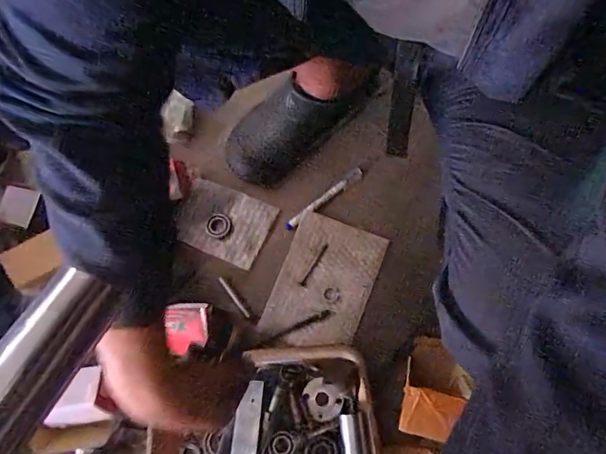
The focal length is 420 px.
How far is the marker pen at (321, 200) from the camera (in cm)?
61.4
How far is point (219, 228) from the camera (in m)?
0.61
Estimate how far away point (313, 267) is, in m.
0.59
